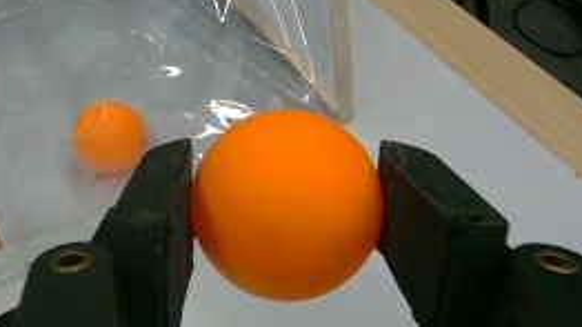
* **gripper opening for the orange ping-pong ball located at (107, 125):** 3.9 centimeters
